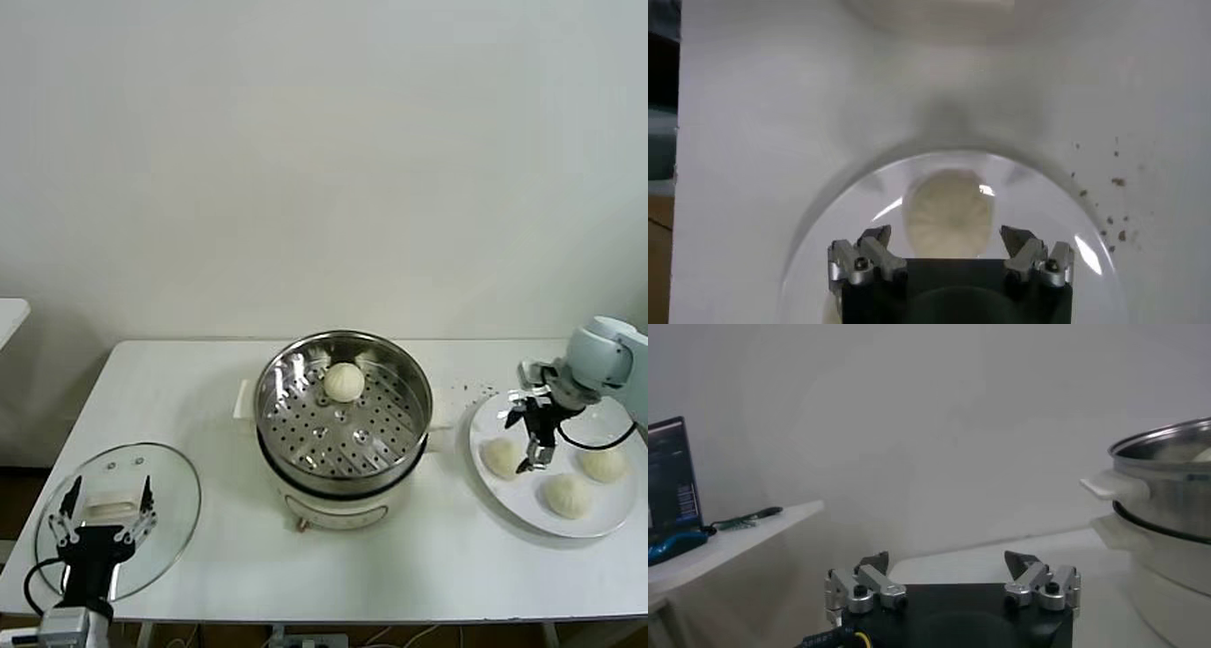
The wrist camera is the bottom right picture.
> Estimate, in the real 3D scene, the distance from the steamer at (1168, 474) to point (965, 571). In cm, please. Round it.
Roughly 42 cm
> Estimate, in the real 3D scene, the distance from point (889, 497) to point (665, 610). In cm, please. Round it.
Roughly 89 cm
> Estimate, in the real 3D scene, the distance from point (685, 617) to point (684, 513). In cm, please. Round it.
Roughly 56 cm
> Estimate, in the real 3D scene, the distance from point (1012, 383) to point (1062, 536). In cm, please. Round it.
Roughly 36 cm
